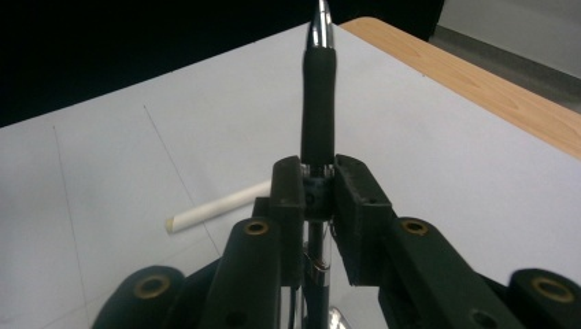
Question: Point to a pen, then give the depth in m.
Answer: (317, 103), 0.094 m

